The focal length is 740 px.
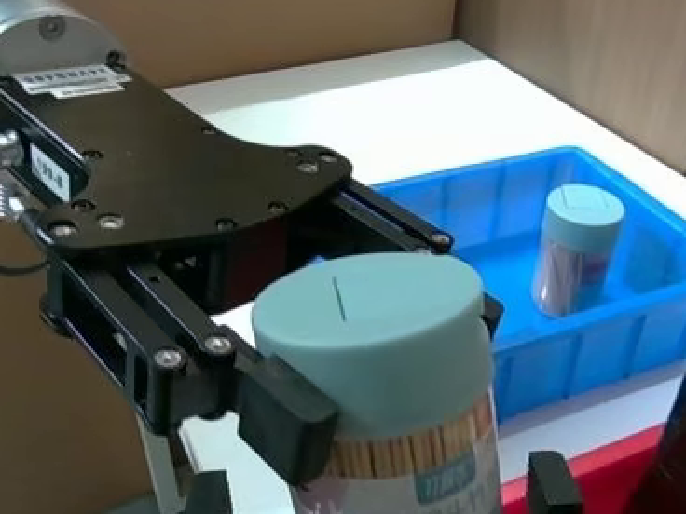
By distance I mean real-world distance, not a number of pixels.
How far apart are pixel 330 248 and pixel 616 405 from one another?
0.309 m

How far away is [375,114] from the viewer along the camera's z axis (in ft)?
2.456

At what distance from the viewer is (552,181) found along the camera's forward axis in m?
0.559

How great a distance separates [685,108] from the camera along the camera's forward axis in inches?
25.47

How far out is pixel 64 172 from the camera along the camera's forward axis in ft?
0.621

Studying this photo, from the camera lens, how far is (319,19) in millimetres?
824

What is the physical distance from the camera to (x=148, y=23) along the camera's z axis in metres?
0.738

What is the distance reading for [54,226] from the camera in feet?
0.518

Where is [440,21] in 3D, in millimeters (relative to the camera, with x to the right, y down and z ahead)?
(121, -290, 898)

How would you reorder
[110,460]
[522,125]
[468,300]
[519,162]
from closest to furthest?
[468,300] → [519,162] → [522,125] → [110,460]

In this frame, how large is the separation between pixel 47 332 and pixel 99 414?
0.163 m

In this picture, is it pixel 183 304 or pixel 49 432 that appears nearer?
pixel 183 304

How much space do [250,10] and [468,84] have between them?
0.251 metres

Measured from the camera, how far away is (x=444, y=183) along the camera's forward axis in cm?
52.0

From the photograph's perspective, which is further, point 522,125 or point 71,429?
point 71,429

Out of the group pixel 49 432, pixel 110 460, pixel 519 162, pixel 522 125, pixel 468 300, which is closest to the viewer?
pixel 468 300

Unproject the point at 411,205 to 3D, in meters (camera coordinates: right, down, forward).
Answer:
(0.048, -0.036, 0.519)

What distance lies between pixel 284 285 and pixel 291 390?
3.3 centimetres

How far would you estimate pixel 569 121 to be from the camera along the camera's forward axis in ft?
2.460

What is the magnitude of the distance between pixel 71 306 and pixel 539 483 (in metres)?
0.106

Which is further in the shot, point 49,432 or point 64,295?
point 49,432

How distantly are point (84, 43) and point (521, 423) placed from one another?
0.320m

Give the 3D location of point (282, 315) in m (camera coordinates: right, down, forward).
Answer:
(-0.012, 0.012, 0.147)
